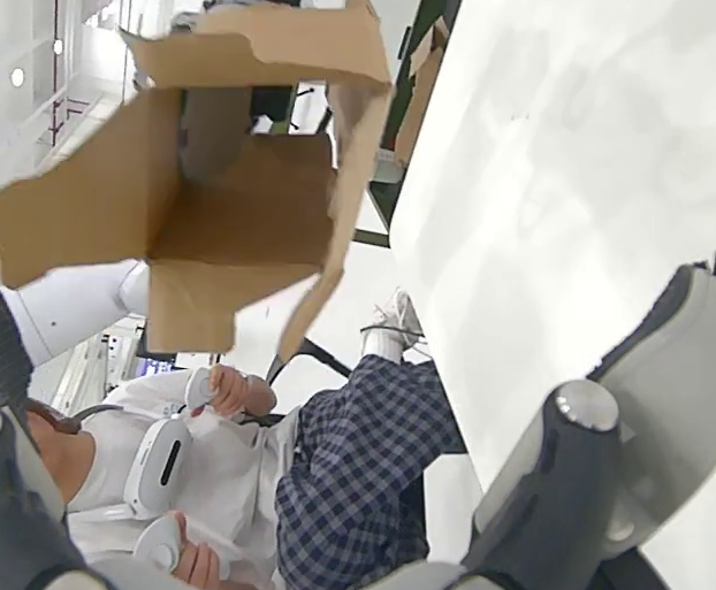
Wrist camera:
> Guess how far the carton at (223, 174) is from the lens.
~0.242m.
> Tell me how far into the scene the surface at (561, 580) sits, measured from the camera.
~0.069m.
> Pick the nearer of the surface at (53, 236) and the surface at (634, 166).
The surface at (53, 236).
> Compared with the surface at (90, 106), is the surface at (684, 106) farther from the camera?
No.
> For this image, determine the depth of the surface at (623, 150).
~0.342m.
